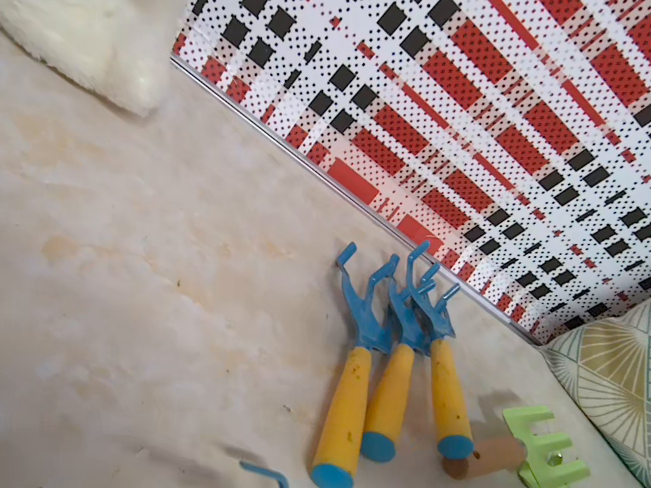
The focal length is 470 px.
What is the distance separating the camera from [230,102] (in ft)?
1.627

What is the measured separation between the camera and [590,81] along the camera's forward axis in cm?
50.6

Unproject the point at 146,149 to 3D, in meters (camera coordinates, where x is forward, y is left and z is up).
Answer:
(0.333, 0.130, 0.062)

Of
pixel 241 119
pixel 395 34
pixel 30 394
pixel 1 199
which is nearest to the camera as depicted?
pixel 30 394

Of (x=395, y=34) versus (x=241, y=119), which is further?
(x=395, y=34)

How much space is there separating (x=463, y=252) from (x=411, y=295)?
0.222m

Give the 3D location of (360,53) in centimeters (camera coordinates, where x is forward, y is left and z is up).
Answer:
(48.9, -3.0, 17.2)

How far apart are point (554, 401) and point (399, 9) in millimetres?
448

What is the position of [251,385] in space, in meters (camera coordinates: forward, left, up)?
(0.279, 0.046, -0.081)

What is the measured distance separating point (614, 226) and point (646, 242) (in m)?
0.050

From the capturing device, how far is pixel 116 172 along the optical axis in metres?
0.301

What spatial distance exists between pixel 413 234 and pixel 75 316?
0.466 meters

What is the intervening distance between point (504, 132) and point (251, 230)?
0.318 metres

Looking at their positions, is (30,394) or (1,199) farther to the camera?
(1,199)

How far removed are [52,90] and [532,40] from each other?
41.8cm

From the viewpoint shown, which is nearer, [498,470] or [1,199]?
[1,199]

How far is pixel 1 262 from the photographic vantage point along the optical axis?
21.4 centimetres

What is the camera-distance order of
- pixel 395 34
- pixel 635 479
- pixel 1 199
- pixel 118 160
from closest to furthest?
pixel 1 199
pixel 118 160
pixel 395 34
pixel 635 479

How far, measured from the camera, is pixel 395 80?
50.7 cm

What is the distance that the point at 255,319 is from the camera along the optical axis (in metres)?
0.313

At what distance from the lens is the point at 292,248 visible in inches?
15.41

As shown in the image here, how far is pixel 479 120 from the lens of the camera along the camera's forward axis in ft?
1.748

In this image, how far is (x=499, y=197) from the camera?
59.5 centimetres
